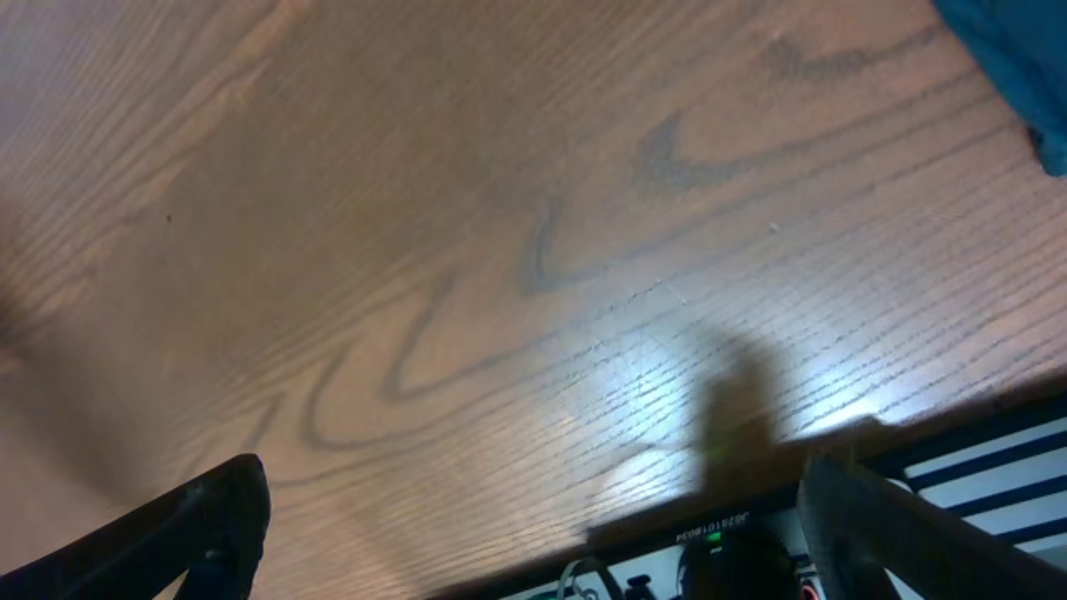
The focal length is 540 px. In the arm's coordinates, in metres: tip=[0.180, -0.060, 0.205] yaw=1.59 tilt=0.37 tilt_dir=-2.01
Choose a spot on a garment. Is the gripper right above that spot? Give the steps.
Garment: at (1012, 30)
Going straight down, the gripper lands at: (663, 262)
Error right in the picture ≈ 0.130 m
Error up in the picture ≈ 0.106 m
Picture right, in the arm's axes = (cos(yaw), sin(yaw)) = (cos(1.59), sin(1.59)) = (-0.019, 1.000)
Picture up, in the arm's axes = (-sin(yaw), cos(yaw)) = (-1.000, -0.019)
Move = error right * picture right + error up * picture up = 0.130 * (-0.019, 1.000) + 0.106 * (-1.000, -0.019) = (-0.108, 0.128) m
Target = tip + move = (0.180, -0.060) + (-0.108, 0.128) = (0.072, 0.068) m
Distance to move = sqrt((-0.108)^2 + 0.128^2) = 0.167 m
Lined up (within 0.02 m)? 0.167 >= 0.02, so no
